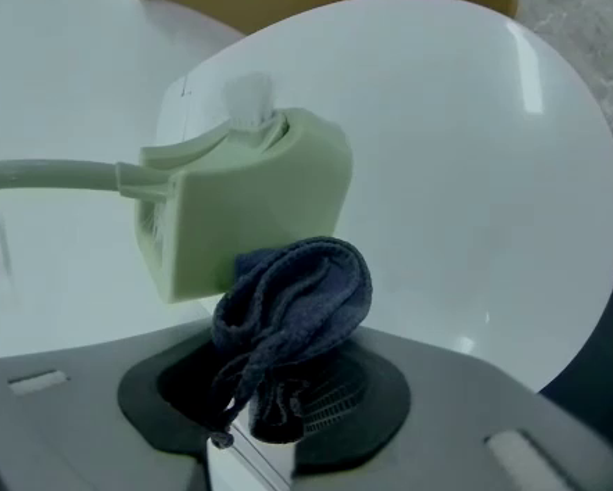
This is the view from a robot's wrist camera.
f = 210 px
Question: depth of the bunched dark blue cloth located at (289, 300)
(Unit: metres) Digits only.
Answer: 0.087

Question: Along the viewing direction, how far away is the surface at (253, 61)? (Unit: metres) Digits only.
Answer: 0.185

Question: what is distance of the surface at (415, 215) to the camera
(Unit: metres) Digits only.
Answer: 0.129

Question: As seen in the photo, which lies farther from the camera: the surface at (325, 222) or the surface at (312, 347)?
Answer: surface at (325, 222)

Question: Which is at less depth: the surface at (375, 85) or the surface at (251, 56)?
Answer: surface at (375, 85)

